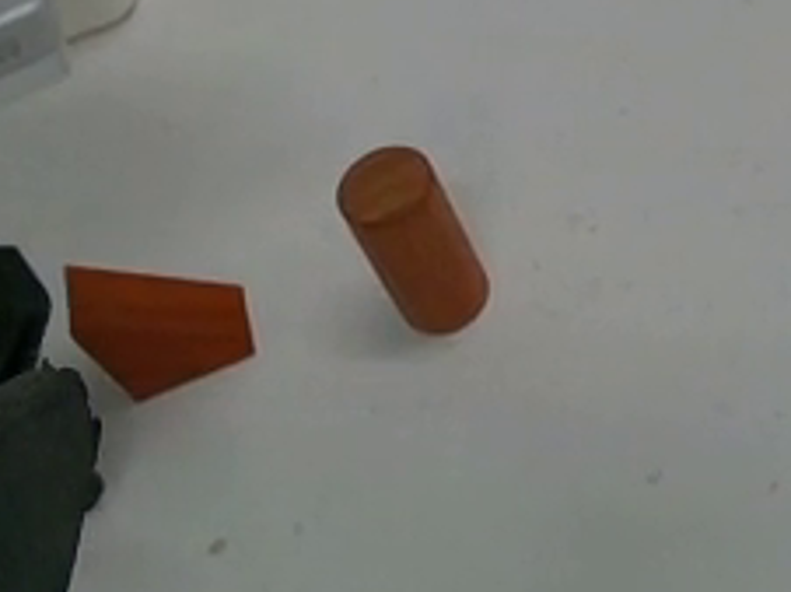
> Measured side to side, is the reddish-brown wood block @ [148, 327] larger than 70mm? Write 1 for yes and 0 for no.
0
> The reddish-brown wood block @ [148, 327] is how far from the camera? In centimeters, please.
42.2cm
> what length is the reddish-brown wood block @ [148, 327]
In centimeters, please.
5.5cm
